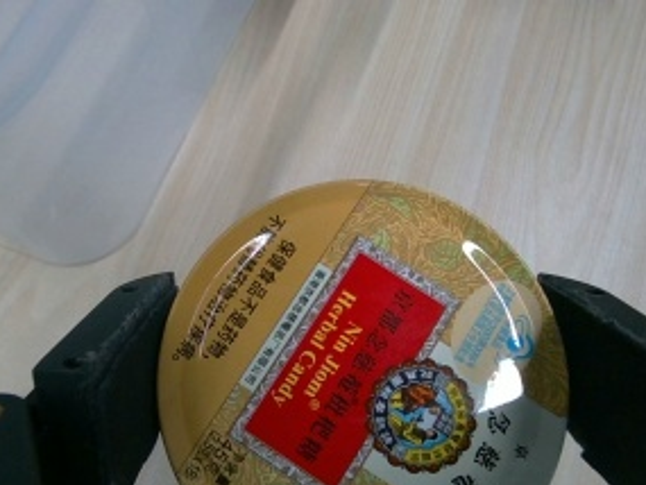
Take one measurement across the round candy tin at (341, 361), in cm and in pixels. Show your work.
Actual size ≈ 6.5 cm
Edges: (162, 361), (563, 361)
Size in the image = 563 - 162 = 401 px
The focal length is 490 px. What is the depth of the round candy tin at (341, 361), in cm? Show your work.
Distance from the camera = focal length · actual size / size in the image = 490 · 6.5 / 401 = 7.9 cm
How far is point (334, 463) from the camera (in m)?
0.075
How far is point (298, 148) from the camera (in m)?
0.208
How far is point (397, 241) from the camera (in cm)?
8.0
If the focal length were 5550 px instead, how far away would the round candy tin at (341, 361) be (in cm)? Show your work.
Distance from the camera = focal length · actual size / size in the image = 5550 · 6.5 / 401 = 90.0 cm
